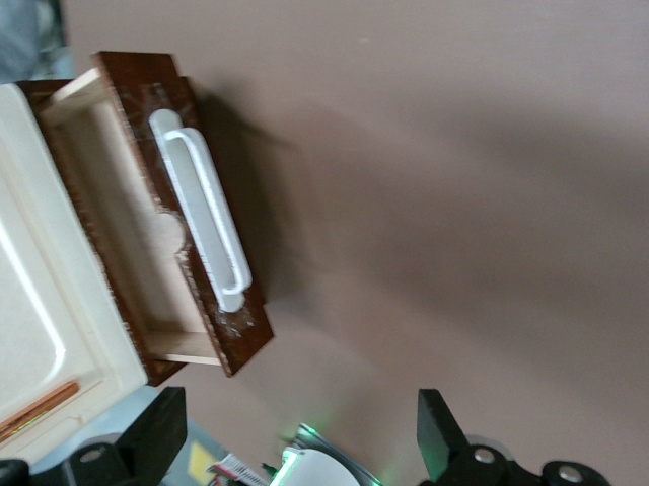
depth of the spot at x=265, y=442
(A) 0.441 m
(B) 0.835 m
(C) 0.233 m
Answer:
B
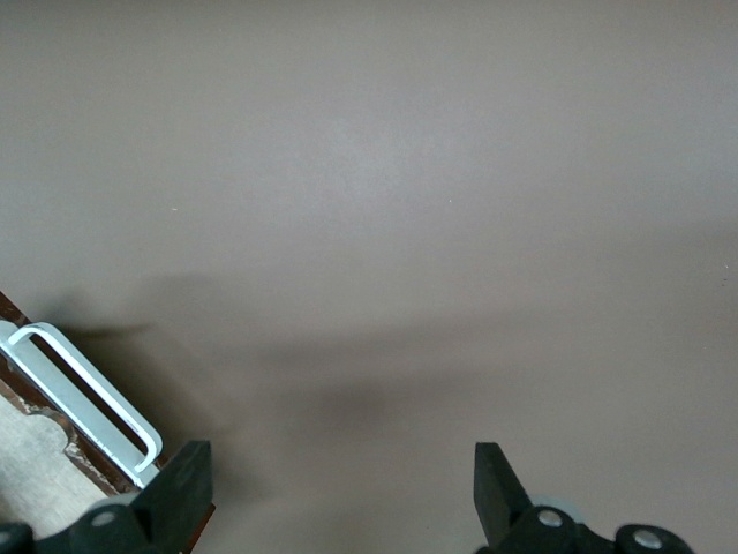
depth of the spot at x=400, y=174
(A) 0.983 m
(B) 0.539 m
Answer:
B
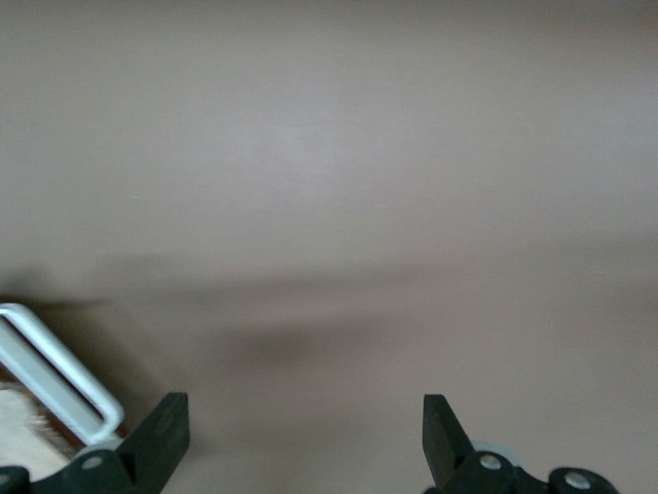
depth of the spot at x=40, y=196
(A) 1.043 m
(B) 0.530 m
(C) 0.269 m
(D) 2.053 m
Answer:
B
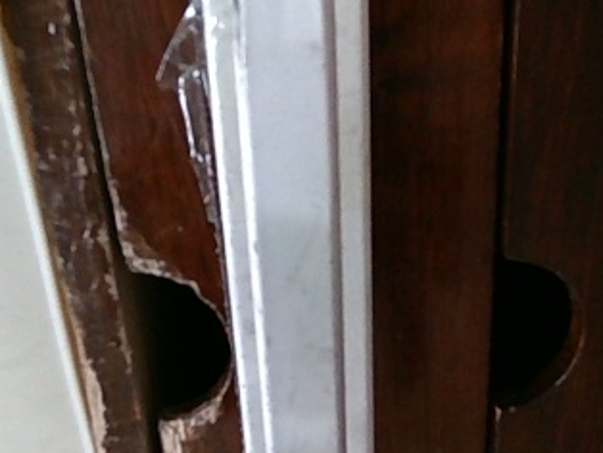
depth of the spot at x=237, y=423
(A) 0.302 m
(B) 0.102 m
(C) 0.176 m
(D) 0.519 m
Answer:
C
